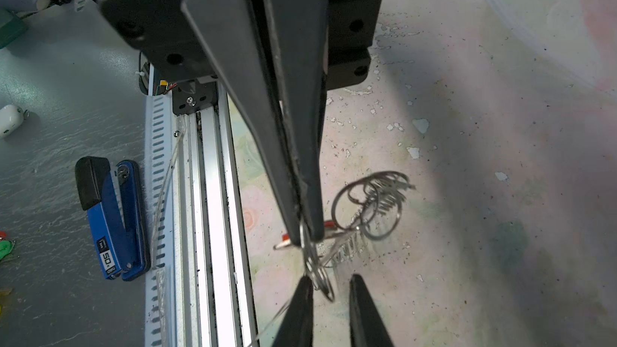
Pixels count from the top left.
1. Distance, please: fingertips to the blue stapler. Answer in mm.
Around 348 mm.
